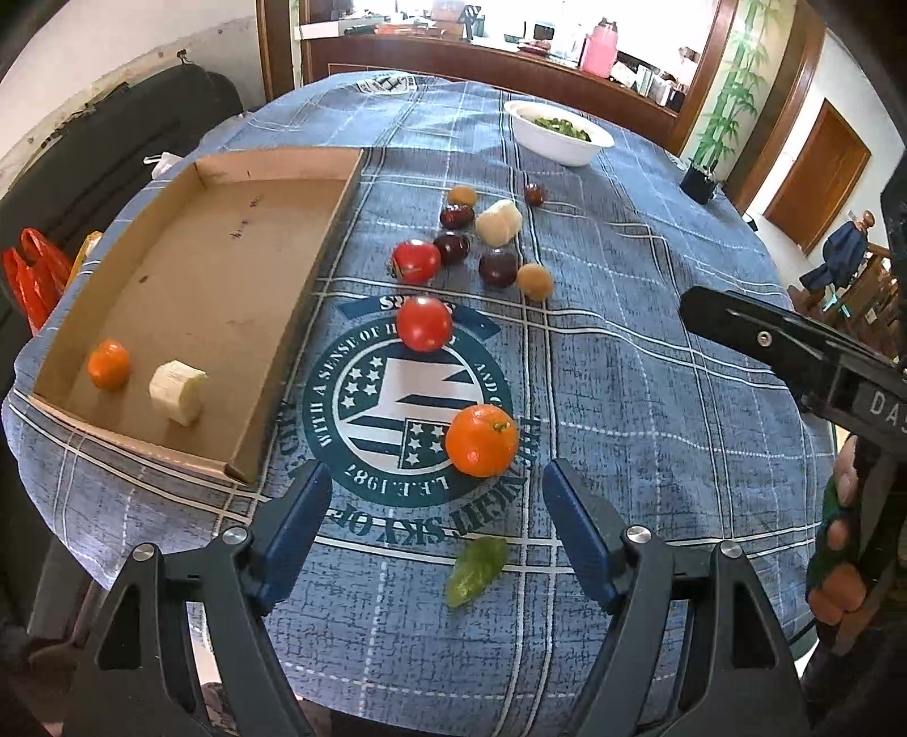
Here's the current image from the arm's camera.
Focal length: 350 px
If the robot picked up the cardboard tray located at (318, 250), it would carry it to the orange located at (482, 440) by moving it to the right in the frame.
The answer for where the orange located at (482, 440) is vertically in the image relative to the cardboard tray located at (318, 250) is down.
